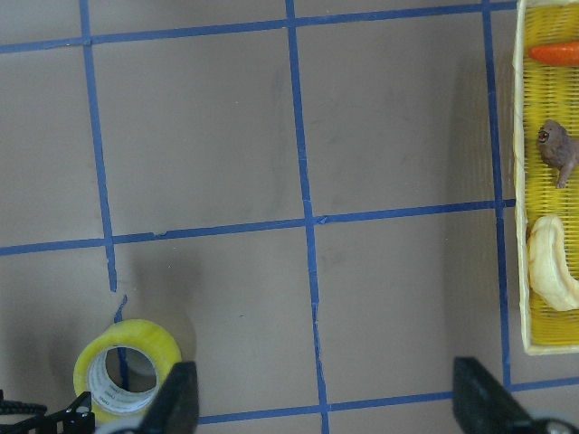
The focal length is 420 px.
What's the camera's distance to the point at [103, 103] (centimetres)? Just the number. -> 50.1
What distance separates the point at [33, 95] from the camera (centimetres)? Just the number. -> 49.9
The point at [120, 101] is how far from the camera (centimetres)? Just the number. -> 50.2
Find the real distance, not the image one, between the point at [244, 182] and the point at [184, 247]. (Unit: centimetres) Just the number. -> 10.9
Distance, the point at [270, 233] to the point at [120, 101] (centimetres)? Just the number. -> 23.9
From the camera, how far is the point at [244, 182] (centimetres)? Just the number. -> 51.1
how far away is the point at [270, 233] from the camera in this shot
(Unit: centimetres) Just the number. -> 51.6
